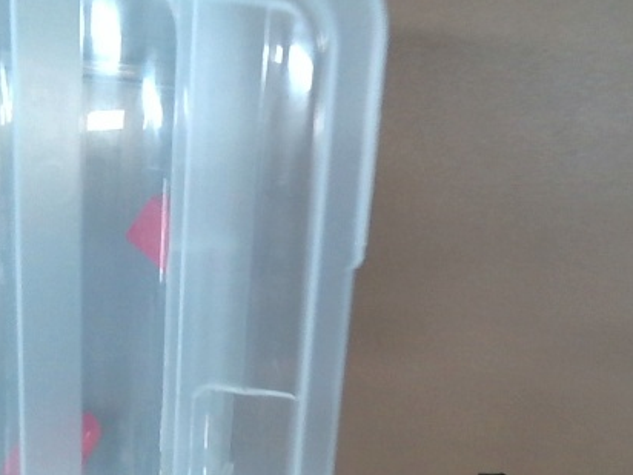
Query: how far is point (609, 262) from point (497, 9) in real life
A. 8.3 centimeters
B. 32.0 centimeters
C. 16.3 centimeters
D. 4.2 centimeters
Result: C
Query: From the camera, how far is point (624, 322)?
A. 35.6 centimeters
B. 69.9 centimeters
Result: A
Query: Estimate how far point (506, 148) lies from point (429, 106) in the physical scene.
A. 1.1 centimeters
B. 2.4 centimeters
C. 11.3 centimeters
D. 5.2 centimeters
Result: D
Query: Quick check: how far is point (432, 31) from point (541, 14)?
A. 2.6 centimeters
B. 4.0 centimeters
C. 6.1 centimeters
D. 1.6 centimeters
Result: C
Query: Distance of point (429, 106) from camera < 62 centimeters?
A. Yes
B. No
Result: A
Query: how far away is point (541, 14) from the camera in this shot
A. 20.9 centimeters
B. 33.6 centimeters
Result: B
